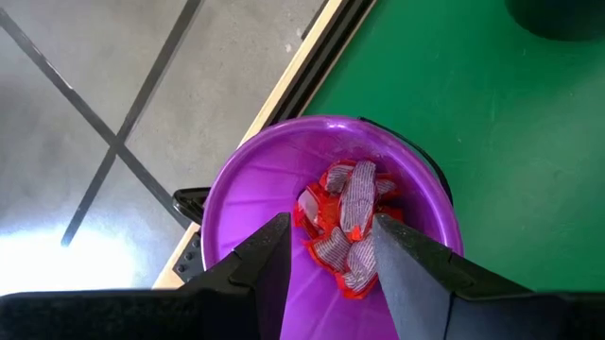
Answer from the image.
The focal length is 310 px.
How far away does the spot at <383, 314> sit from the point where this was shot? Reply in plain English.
Maybe 23.8 cm.
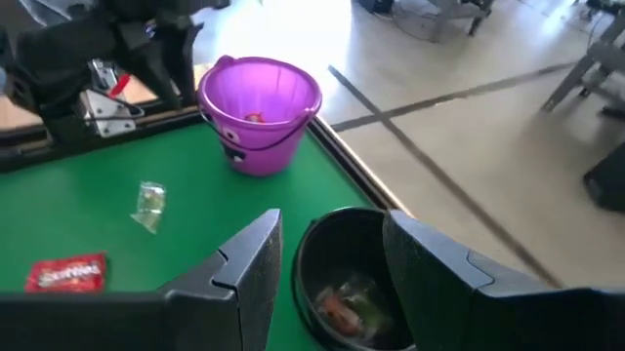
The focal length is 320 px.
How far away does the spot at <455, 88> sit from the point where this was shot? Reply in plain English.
Maybe 246.7 cm.
